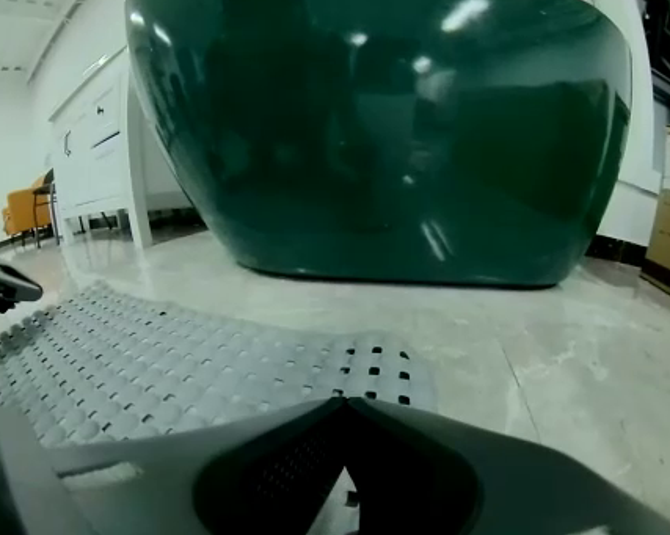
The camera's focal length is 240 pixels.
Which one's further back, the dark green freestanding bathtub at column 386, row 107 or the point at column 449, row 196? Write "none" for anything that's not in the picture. point at column 449, row 196
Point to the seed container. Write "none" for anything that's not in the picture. none
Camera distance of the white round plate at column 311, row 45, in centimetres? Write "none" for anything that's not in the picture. none
